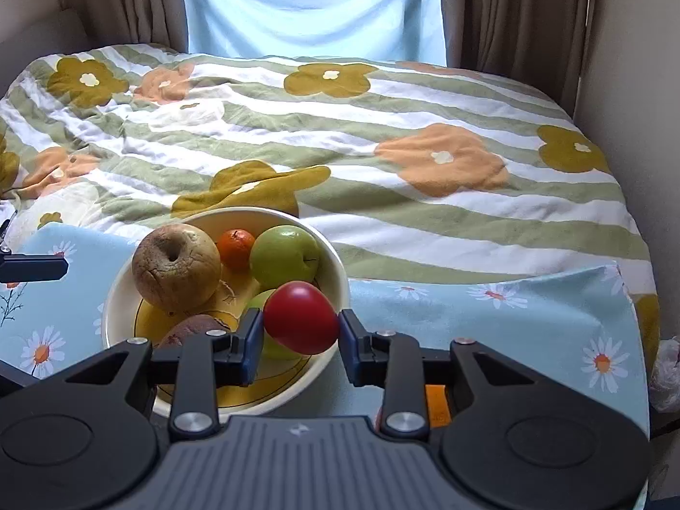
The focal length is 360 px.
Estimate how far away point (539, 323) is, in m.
0.25
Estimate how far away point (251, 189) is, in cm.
66.7
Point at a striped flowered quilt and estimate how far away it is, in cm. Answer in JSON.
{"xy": [342, 137], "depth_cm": 79.9}
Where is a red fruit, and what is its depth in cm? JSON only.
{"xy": [301, 317], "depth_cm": 13.2}
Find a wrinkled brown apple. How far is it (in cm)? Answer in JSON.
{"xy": [175, 268], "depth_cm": 25.5}
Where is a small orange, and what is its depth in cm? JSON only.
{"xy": [237, 249], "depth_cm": 30.6}
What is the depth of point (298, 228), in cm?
29.1
